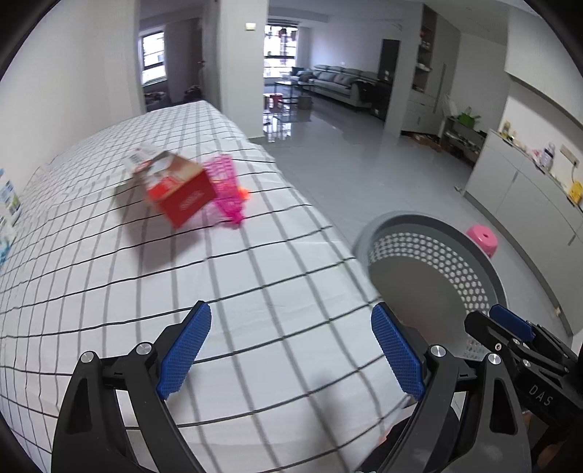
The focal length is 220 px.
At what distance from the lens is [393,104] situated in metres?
2.654

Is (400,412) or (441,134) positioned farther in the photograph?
(441,134)

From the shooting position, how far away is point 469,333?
11.5cm

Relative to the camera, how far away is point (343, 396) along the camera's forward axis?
0.124 meters

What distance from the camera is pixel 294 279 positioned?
0.192m

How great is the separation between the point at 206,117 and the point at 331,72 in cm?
592.1

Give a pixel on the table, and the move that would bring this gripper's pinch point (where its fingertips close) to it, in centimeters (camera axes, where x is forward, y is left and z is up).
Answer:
(109, 291), offset (3.3, 18.1, -1.3)

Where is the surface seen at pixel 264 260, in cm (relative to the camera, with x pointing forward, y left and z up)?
(20.5, 2.5, -1.5)

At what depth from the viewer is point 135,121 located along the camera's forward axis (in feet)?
2.060

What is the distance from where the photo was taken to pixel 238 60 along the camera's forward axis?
4.857 feet

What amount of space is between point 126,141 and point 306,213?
23.18 inches

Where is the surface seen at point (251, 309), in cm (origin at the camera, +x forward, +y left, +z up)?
(16.9, 3.2, -5.2)

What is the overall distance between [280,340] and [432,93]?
3.995 m

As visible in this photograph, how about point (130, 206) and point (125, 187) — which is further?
point (125, 187)

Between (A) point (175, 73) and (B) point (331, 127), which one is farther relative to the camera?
(A) point (175, 73)

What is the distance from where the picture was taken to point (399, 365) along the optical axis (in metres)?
0.072

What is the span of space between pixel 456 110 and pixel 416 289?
389.3cm

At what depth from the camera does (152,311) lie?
0.158 metres
